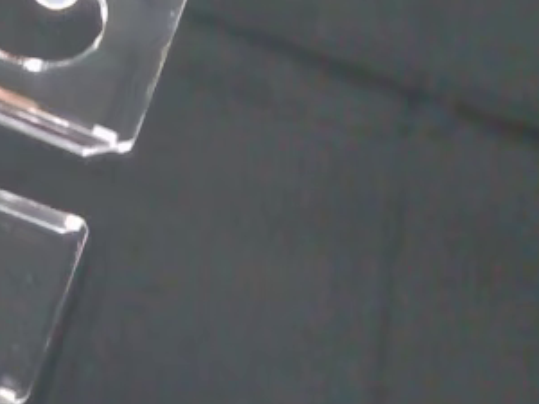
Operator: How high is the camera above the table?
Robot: 437 mm.
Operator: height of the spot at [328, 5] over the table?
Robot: 0 mm.
